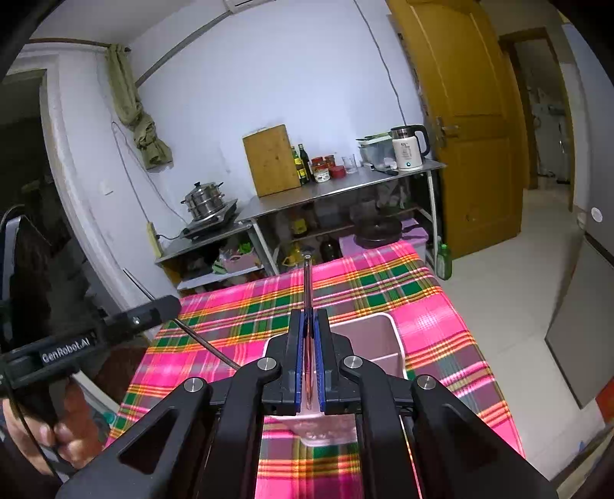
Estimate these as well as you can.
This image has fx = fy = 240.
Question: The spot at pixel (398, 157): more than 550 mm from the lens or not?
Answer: yep

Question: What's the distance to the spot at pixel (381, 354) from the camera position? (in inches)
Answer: around 10.6 in

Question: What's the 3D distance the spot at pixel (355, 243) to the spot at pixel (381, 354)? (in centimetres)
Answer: around 121.3 cm

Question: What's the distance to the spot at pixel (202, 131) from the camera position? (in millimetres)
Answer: around 1395 mm

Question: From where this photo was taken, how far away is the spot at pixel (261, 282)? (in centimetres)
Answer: around 66.5 cm

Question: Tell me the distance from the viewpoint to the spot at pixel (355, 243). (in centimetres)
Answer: around 144.5 cm

